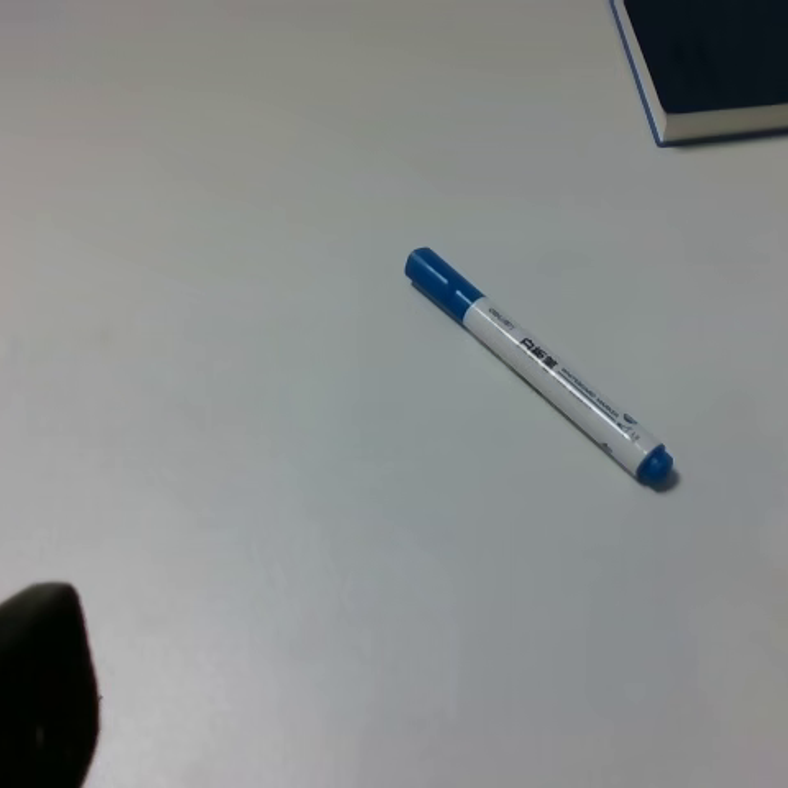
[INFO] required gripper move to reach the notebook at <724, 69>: right: 0.122m, up: 0.033m, forward: 0.396m
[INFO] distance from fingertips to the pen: 0.260m
